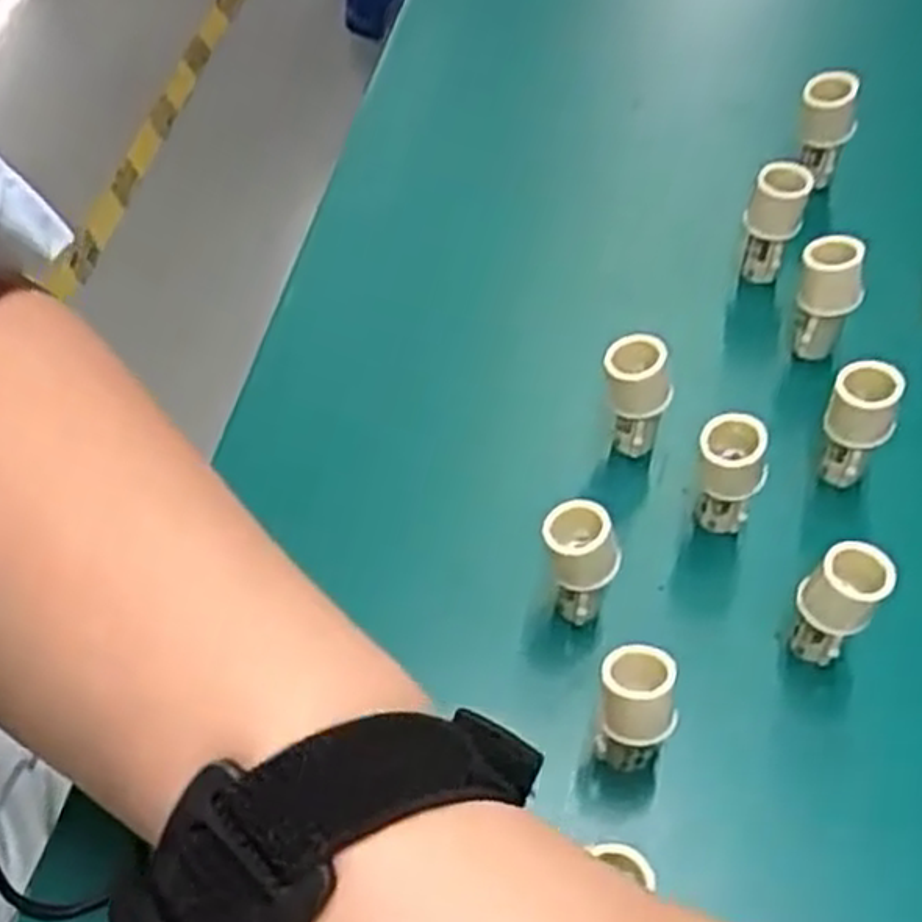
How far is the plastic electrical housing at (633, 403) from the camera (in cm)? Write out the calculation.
Endpoints: (633, 333), (646, 456)
Physical span ≈ 4.0 cm
Span in pixels = sqrt((646 - 633)^2 + (456 - 333)^2) = 124 px
Focal length ≈ 1070 px
Depth = focal length * physical span / span in pixels = 1070 * 4.0 / 124 = 34.5 cm
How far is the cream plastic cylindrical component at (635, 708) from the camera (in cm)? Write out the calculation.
Endpoints: (642, 643), (630, 773)
Physical span ≈ 3.5 cm
Span in pixels = sqrt((642 - 630)^2 + (773 - 643)^2) = 131 px
Depth = focal length * physical span / span in pixels = 1070 * 3.5 / 131 = 28.6 cm
